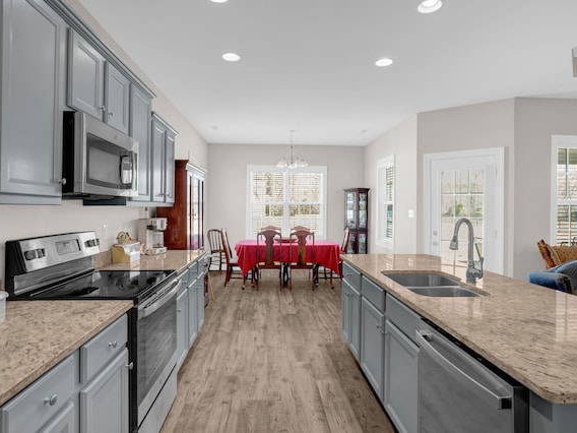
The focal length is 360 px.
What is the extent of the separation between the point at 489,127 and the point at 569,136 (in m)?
0.98

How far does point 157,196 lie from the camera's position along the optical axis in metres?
3.27

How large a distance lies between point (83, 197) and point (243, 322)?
2.55 metres

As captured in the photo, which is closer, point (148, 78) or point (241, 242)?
point (148, 78)

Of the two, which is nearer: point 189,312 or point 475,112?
point 189,312

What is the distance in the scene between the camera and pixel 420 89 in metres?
4.31

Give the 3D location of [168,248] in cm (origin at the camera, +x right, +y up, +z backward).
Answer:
(-134, -36, -404)

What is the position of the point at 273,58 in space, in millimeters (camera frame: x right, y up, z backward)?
(-140, 1487, -3427)

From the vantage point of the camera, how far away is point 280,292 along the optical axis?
5784 millimetres

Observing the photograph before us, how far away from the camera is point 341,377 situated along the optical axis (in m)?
2.86

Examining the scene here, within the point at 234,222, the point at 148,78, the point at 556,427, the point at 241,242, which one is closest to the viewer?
the point at 556,427

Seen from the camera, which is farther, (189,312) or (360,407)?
(189,312)

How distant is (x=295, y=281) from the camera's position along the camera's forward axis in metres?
6.70

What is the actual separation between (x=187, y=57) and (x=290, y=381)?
9.76 ft

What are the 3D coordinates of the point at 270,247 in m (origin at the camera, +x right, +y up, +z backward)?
(-0.29, -0.50, -5.86)

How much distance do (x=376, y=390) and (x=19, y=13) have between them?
2.70 m

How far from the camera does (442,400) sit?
142 cm

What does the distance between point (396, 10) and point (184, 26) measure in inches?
62.7

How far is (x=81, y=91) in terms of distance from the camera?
6.21ft

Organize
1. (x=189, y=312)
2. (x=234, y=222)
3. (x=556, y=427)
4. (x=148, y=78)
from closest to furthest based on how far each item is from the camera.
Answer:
(x=556, y=427) → (x=189, y=312) → (x=148, y=78) → (x=234, y=222)

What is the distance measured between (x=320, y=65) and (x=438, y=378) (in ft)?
9.96

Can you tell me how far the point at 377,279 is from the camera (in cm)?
232

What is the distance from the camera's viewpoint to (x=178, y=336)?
2.69 m
